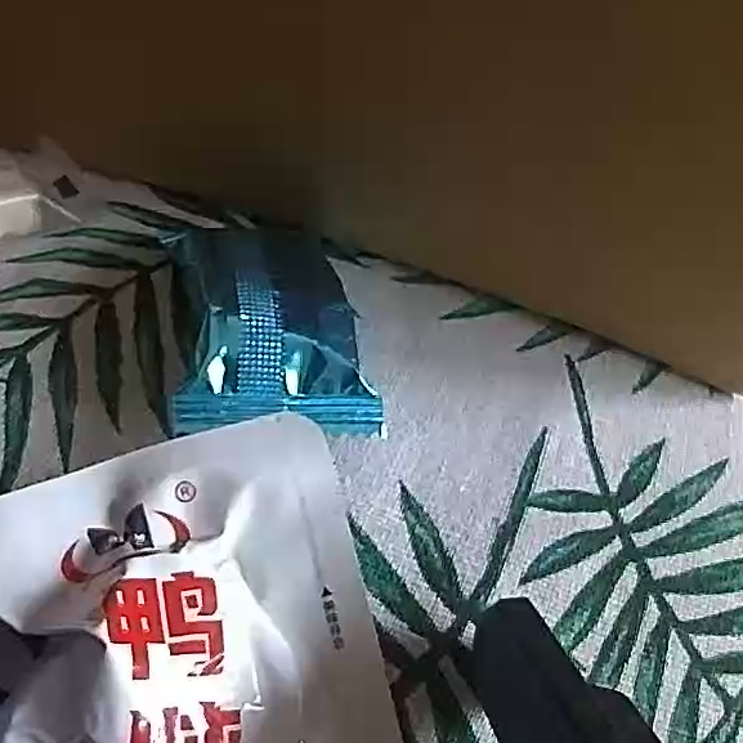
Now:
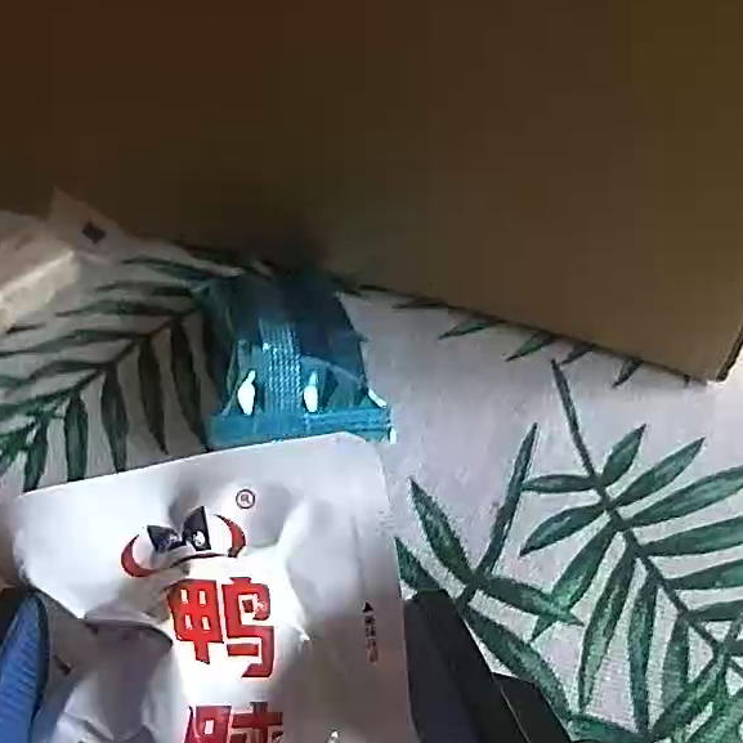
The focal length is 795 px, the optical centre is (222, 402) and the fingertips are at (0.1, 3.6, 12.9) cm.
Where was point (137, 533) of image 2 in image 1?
[76, 538]
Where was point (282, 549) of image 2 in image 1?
[228, 539]
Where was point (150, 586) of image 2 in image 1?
[89, 590]
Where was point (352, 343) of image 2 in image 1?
[344, 318]
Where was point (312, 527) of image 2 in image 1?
[259, 512]
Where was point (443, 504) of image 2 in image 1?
[436, 515]
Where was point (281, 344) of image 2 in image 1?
[261, 315]
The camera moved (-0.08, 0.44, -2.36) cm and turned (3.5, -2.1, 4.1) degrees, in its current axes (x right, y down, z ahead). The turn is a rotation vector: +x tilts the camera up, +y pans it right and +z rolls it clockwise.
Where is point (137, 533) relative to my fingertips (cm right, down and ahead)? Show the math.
In image 1: (76, 538)
Lens distortion: small
Corrected for the turn = (76, 538) rotated by (-3.5, 2.1, -4.1) degrees = (116, 597)
Disparity in y = 597 - 533 = 64 px
Pixels from centre = 597 - 402 = 195 px
Depth = (focal length * move down - pixels from centre * move ahead) / disparity = (795 * 0.44 - 195 * (-2.36)) / 64 = (349.8 - (-460.2)) / 64 = 810 / 64 = 12.7 cm
Right of the camera = (x - centre x) * depth / focal length = (137 - 222) * 12.7 / 795 = -1.4 cm
Down from the camera = (y - centre y) * depth / focal length = (533 - 402) * 12.7 / 795 = 2.1 cm
From the fingertips = (right, down, depth) - fingertips = (-1.4, 2.1, 12.7) - (0.1, 3.6, 12.9) = (-1.5, -1.5, -0.2) cm
Between the fingers? maybe
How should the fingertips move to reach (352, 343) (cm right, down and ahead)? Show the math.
In image 1: (344, 318)
Lens distortion: small
Corrected for the turn = (344, 318) rotated by (-3.5, 2.1, -4.1) degrees = (369, 357)
Disparity in x = 369 - 352 = 17 px
Pixels from centre = 369 - 222 = 147 px
Depth = (focal length * move right - pixels from centre * move ahead) / disparity = (795 * (-0.08) - 147 * (-2.36)) / 17 = (-63.6 - (-346.92)) / 17 = 283.32 / 17 = 16.7 cm
Right of the camera = (x - centre x) * depth / focal length = (352 - 222) * 16.7 / 795 = 2.7 cm
Down from the camera = (y - centre y) * depth / focal length = (343 - 402) * 16.7 / 795 = -1.2 cm
From the fingertips = (right, down, depth) - fingertips = (2.7, -1.2, 16.7) - (0.1, 3.6, 12.9) = (2.6, -4.8, 3.8) cm
Between the fingers? no
